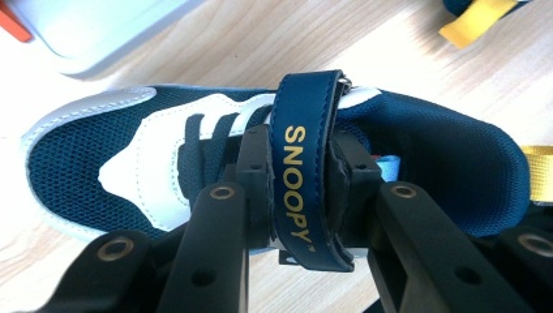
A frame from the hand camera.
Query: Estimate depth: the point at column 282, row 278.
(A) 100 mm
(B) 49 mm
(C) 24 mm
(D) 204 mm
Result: (D) 204 mm
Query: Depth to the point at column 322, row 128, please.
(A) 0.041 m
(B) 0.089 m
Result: (B) 0.089 m
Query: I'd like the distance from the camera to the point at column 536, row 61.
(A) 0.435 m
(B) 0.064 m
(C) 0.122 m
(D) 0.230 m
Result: (D) 0.230 m
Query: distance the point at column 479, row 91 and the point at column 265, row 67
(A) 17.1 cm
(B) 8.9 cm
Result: (A) 17.1 cm
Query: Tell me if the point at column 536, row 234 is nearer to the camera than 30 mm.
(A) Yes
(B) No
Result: (B) No
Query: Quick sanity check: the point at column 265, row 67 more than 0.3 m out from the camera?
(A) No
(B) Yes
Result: (A) No
